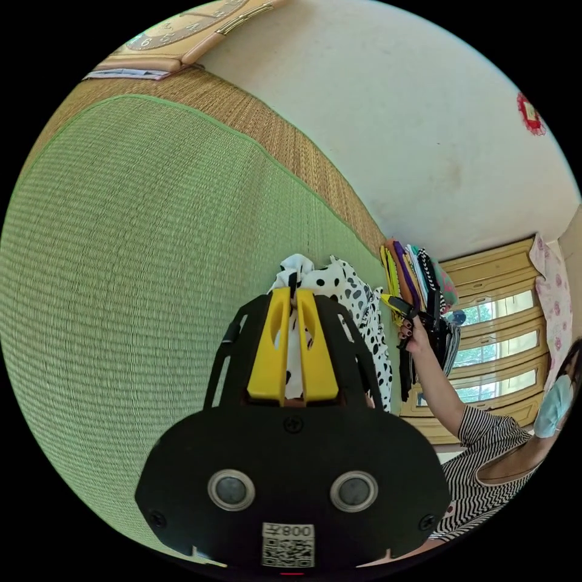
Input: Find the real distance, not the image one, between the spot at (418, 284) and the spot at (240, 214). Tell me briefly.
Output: Estimated: 709 mm.
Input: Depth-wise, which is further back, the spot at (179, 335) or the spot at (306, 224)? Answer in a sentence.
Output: My answer is the spot at (306, 224).
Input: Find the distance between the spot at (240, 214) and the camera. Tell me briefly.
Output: Close to 168 mm.
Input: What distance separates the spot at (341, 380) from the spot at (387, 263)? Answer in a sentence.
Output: I'd say 735 mm.
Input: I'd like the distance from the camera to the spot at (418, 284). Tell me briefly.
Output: Depth: 586 mm.
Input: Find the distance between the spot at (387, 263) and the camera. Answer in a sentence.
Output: I'd say 663 mm.
